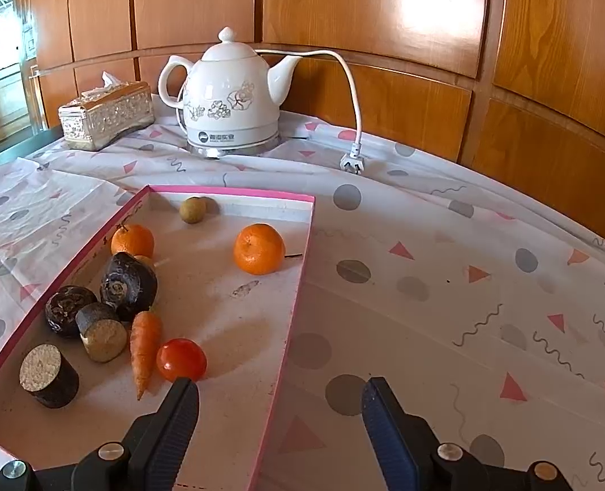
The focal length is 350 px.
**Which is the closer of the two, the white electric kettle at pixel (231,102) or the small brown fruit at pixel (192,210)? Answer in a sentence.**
It looks like the small brown fruit is nearer.

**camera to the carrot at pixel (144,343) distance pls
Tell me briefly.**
20.0cm, roughly.

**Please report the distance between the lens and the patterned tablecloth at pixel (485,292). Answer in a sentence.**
I'd say 30.3cm.

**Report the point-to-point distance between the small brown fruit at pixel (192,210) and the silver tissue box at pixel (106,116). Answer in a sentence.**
It's about 40.2cm.

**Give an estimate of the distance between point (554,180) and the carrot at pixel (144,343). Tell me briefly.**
Best guess: 54.5cm.

